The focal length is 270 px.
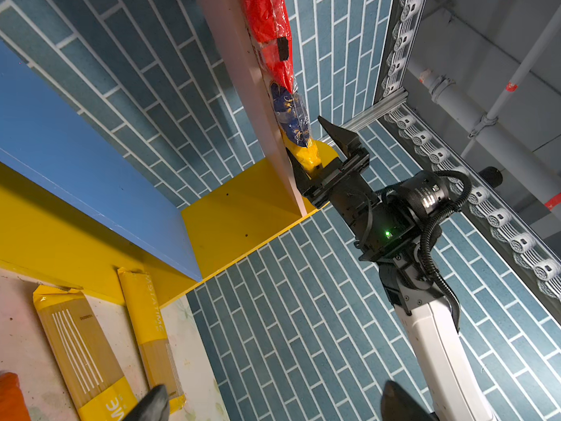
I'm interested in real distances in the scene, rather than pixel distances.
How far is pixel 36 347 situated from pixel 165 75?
1.570 feet

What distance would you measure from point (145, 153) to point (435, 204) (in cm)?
61.9

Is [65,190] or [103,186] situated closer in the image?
[65,190]

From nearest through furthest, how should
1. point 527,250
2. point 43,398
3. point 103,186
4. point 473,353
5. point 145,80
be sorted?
point 43,398 < point 103,186 < point 145,80 < point 473,353 < point 527,250

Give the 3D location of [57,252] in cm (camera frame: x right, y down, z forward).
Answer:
(-36.5, 6.4, 42.2)

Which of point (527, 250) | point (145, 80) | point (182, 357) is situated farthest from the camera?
point (527, 250)

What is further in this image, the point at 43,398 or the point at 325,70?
the point at 325,70

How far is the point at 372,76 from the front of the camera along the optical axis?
0.863 metres

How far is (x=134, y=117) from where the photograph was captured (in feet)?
1.899

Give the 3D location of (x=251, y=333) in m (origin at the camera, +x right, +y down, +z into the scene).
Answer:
(-0.090, 0.353, 0.783)

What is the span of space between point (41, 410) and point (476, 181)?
1.055m

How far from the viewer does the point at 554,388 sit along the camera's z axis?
23.85 inches

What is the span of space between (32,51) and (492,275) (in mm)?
1064

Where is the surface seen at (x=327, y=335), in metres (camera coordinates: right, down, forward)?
(0.134, 0.337, 0.741)

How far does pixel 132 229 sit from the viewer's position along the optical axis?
410 millimetres

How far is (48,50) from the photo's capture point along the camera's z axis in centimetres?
43.6

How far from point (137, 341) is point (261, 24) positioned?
20.05 inches

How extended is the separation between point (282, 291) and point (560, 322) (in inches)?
27.59

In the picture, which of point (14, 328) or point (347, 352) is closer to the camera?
point (14, 328)

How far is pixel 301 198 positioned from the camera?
1.789ft

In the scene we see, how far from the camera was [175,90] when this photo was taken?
0.585 metres

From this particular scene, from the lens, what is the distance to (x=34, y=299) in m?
0.335

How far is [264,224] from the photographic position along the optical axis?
1.984 feet
